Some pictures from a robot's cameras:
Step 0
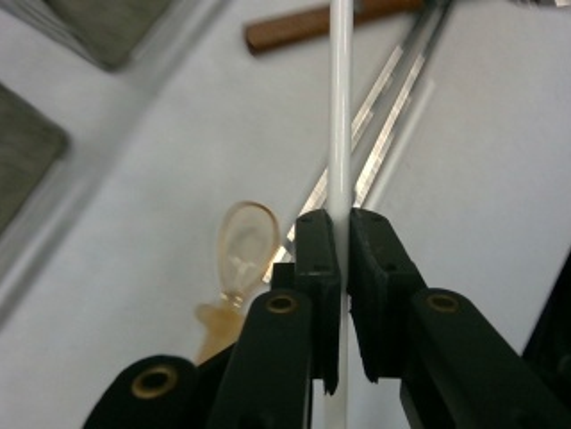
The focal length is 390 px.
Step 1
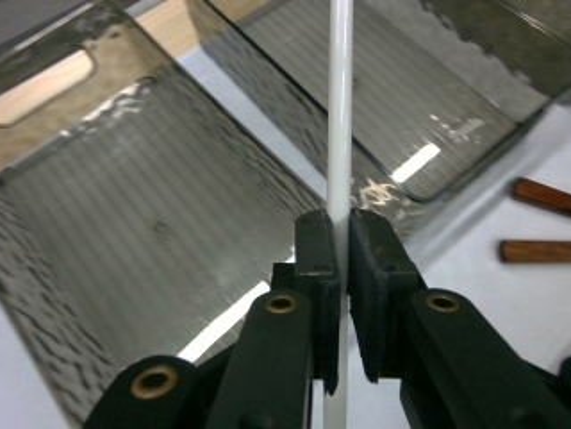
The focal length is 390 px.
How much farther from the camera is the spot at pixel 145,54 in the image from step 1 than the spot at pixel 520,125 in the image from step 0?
10.6 centimeters
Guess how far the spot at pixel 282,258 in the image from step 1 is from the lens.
26.9 centimeters
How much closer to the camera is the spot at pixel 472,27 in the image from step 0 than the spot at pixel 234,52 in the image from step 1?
8.0 centimeters
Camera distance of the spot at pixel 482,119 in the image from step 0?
20.0 centimeters
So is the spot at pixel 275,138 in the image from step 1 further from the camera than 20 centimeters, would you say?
yes
